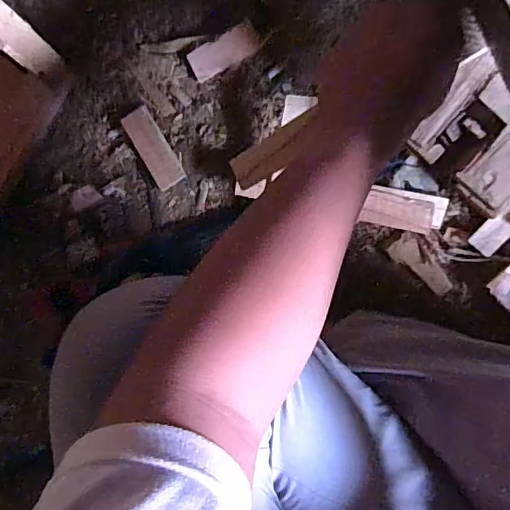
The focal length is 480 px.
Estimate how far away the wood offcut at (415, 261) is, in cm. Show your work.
Edges: (393, 241), (453, 288)
Physical size ≈ 8.3 cm
Apparent size = √((453 − 393)² + (288 − 241)²) = 76 px
Distance = focal length × physical size / apparent size = 480 × 8.3 / 76 = 52.4 cm
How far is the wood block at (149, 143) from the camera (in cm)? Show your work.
Edges: (129, 112), (175, 186)
Physical size ≈ 10.2 cm
Apparent size = √((175 − 129)² + (186 − 112)²) = 87 px
Distance = focal length × physical size / apparent size = 480 × 10.2 / 87 = 56.3 cm
